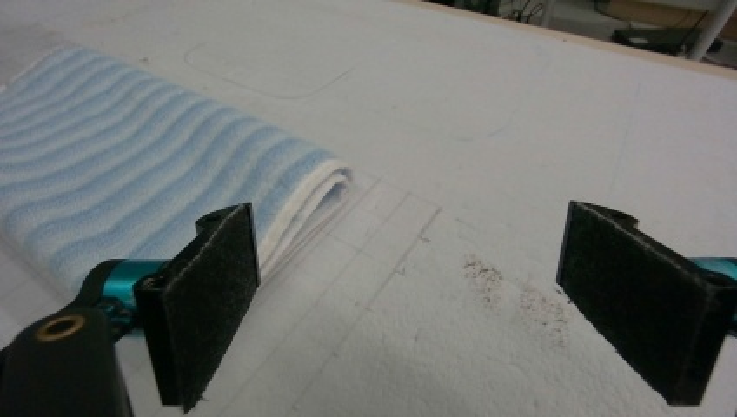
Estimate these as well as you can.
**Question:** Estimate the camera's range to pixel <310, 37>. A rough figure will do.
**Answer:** About 36 centimeters

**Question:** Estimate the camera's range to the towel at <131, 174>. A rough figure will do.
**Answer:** About 22 centimeters

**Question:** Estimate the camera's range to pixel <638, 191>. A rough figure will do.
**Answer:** About 21 centimeters

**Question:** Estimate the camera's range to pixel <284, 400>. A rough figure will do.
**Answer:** About 14 centimeters

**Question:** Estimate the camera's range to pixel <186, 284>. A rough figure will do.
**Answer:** About 7 centimeters

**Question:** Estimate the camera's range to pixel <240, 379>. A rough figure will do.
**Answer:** About 14 centimeters

